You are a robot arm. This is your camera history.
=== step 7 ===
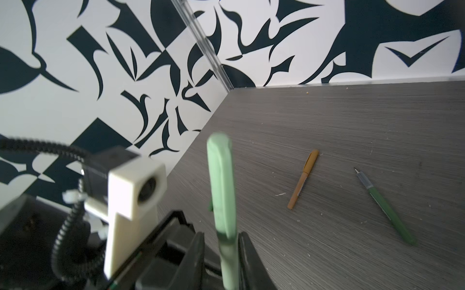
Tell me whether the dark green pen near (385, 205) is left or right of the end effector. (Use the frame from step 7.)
Right.
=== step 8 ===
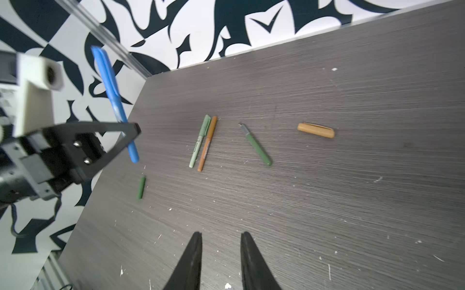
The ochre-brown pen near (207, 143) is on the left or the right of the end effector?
Left.
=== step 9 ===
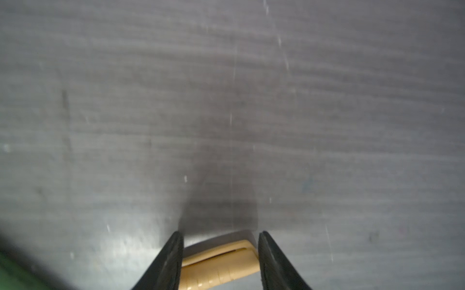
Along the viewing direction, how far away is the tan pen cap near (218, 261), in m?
0.097 meters.
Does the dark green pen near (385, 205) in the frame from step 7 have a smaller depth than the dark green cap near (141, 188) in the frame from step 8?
Yes.
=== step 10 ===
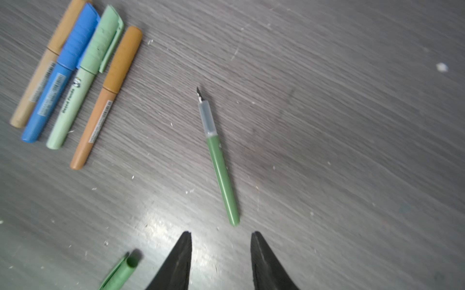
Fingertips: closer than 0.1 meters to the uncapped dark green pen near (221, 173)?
Yes.
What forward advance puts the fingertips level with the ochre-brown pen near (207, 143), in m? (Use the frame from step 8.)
0.300 meters.
